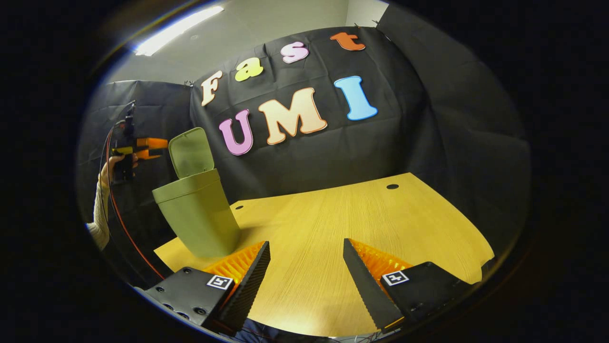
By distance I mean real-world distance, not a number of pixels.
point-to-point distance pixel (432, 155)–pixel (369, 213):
0.591 meters
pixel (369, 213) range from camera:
0.454 meters
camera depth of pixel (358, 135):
0.713 meters
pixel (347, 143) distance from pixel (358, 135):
0.075 meters
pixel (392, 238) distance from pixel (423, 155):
0.634 meters
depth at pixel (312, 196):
0.782 meters
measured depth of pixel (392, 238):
0.304 meters
